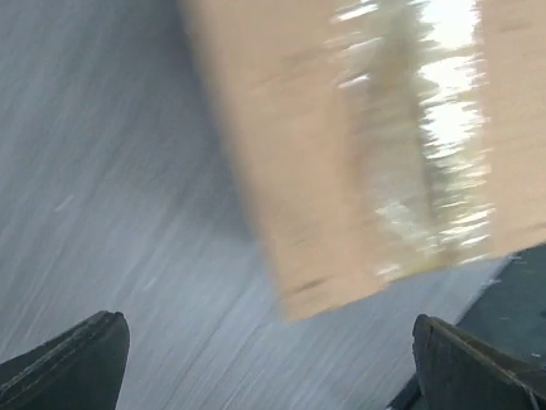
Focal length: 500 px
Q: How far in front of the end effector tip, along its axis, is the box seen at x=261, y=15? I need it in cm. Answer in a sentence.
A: In the pointing direction, the distance still to close between the jaws and the box seen at x=261, y=15 is 10.5 centimetres.
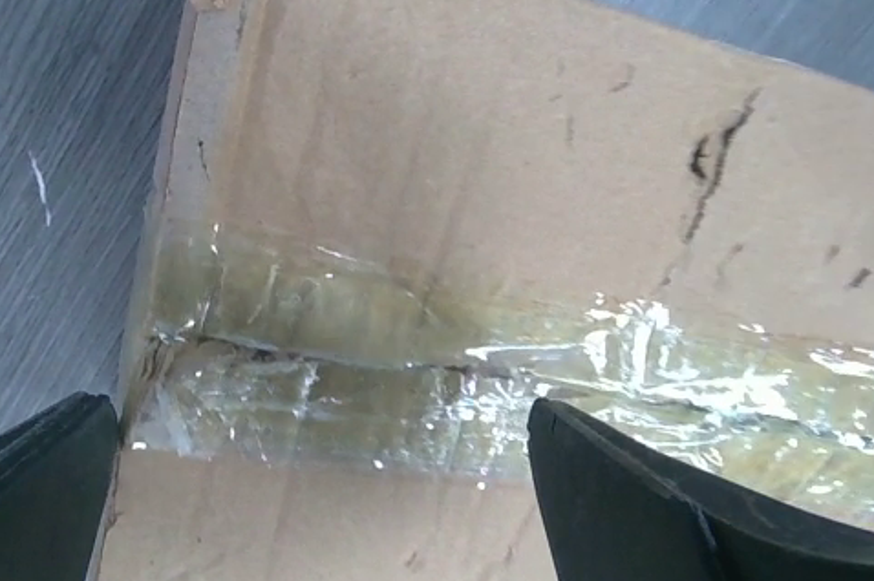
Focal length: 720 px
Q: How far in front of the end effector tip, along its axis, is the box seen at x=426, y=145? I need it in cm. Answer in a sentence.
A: In the pointing direction, the distance still to close between the jaws and the box seen at x=426, y=145 is 3.2 centimetres.
